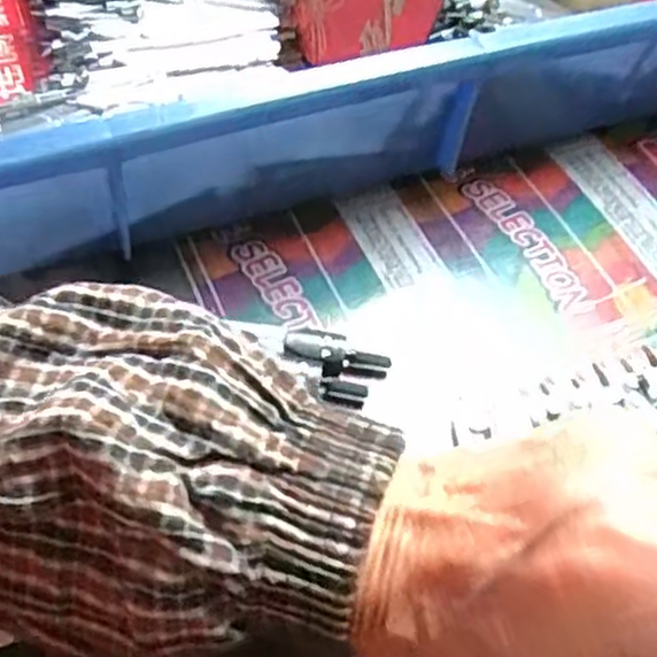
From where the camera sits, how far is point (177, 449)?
207 mm

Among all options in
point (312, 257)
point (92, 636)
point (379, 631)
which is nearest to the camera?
point (379, 631)

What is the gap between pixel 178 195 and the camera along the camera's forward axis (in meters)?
0.33

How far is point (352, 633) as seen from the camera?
0.20 m

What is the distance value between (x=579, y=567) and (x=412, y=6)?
0.26 m

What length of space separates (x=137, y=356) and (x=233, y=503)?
50mm

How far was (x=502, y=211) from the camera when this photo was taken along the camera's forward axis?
379 mm

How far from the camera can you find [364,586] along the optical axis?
0.20 meters

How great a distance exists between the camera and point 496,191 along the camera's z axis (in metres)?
0.38

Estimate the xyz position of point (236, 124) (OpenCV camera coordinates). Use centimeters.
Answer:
(-3.4, -7.4, 29.4)

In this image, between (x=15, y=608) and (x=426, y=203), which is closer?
(x=15, y=608)

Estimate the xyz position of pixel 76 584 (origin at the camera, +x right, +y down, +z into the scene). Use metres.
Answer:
(-0.063, 0.063, 0.213)

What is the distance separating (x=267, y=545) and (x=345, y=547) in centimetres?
1.8

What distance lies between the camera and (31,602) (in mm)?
219

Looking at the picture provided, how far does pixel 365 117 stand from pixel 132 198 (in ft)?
0.32

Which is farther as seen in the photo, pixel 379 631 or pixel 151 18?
pixel 151 18

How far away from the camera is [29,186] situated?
27.5 centimetres

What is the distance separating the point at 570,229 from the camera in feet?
1.24

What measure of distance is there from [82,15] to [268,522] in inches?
11.44

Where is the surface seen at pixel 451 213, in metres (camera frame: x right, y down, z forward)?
(0.056, -0.054, 0.379)

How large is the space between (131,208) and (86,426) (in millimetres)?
137

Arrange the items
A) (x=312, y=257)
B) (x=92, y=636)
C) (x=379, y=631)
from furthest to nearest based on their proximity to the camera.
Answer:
1. (x=312, y=257)
2. (x=92, y=636)
3. (x=379, y=631)
